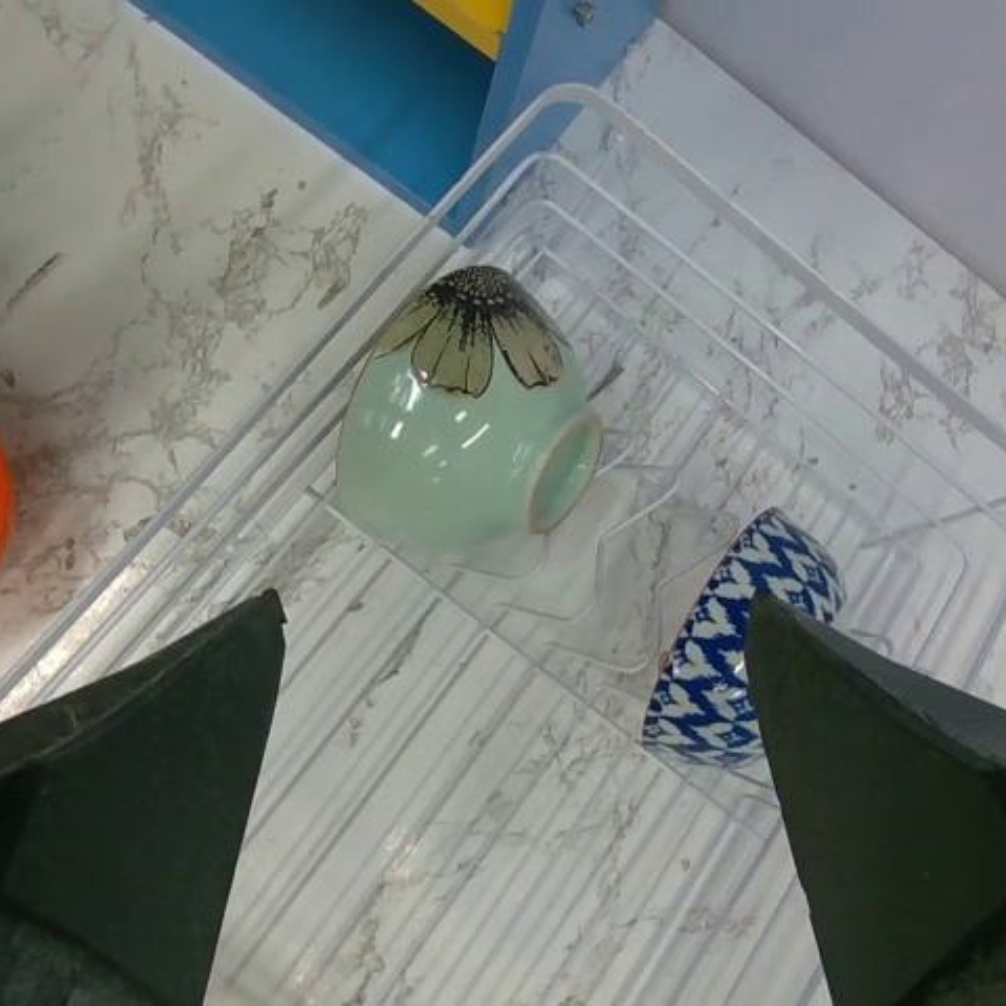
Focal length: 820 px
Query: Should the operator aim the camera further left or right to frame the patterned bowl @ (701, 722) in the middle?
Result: Right.
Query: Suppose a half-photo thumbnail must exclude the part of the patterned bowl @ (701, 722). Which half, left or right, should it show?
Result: Left.
